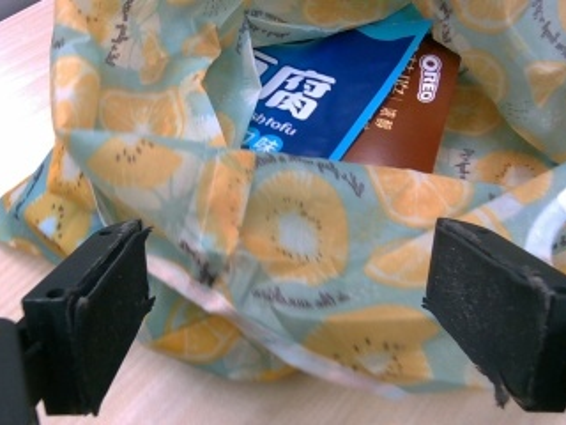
[INFO] nearer the camera, pixel x=121, y=392 or pixel x=413, y=285: pixel x=413, y=285
[INFO] nearer the camera, pixel x=437, y=236 or pixel x=175, y=310: pixel x=437, y=236
[INFO] nearer the camera, pixel x=218, y=332 or pixel x=437, y=301: pixel x=437, y=301
[INFO] pixel x=478, y=319 camera distance (meters): 0.082
[INFO] point-to-point distance pixel x=478, y=319–pixel x=218, y=332 (meters): 0.105
[INFO] Distance (pixel x=437, y=301, pixel x=175, y=310) (meters): 0.101
